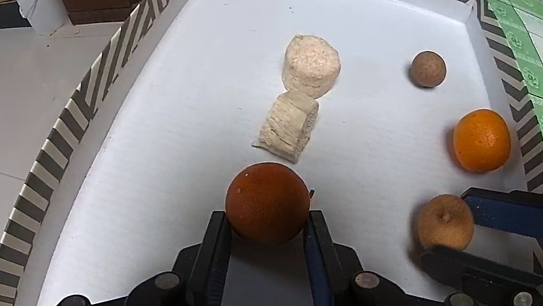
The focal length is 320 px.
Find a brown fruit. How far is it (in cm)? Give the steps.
Location: (268, 199)
Edge pixels: (227, 192), (307, 215)
Size in pixels = √((307 - 227)² + (215 - 192)²) = 83 px
Physical size ≈ 3.0 cm
Distance from the camera = focal length · physical size / size in pixels = 320 · 3.0 / 83 = 11.6 cm
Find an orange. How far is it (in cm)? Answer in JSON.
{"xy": [480, 134], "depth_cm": 12.8}
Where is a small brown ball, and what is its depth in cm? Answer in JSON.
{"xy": [429, 71], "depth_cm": 16.2}
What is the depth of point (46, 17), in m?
1.328
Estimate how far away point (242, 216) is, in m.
0.107
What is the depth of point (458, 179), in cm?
14.3
